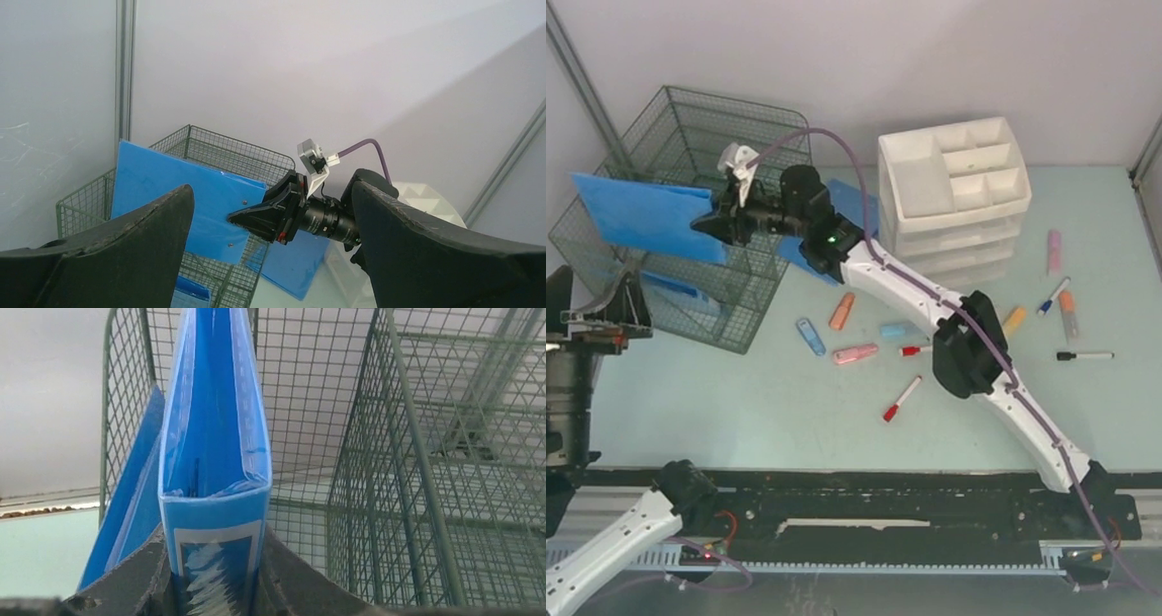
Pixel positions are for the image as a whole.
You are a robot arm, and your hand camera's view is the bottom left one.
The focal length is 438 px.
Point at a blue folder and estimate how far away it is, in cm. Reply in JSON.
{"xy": [213, 428], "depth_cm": 8.5}
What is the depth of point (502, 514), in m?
0.459
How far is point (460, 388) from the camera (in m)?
0.505
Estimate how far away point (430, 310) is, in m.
0.449
